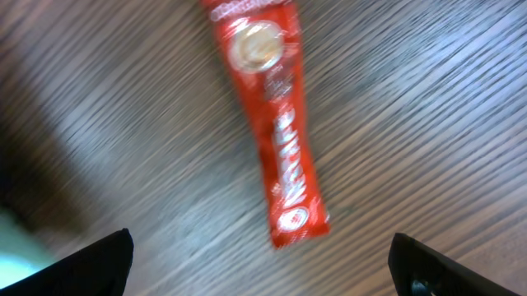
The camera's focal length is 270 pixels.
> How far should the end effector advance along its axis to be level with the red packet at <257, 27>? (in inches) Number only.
1.2
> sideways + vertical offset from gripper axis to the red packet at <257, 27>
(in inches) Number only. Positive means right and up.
[-0.1, 2.8]
